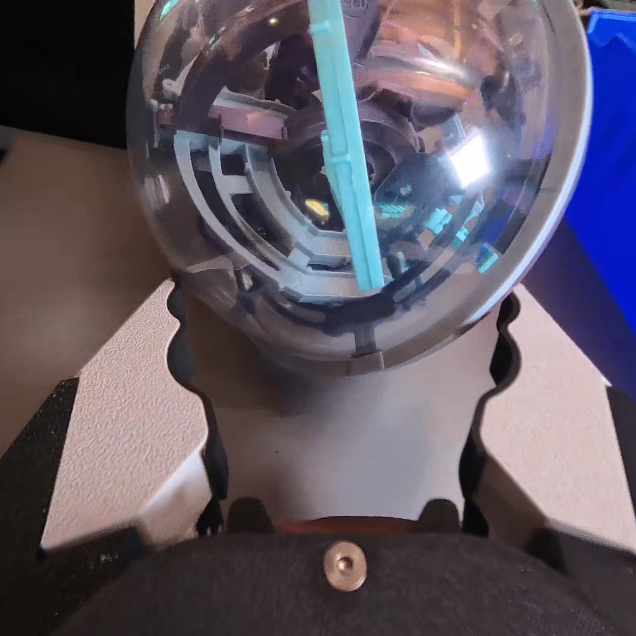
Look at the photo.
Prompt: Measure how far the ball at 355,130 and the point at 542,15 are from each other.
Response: about 5.7 cm

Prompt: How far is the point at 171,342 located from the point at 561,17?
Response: about 12.9 cm

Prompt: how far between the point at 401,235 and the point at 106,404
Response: about 7.9 cm

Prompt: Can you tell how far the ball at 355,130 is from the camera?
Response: about 8.8 cm

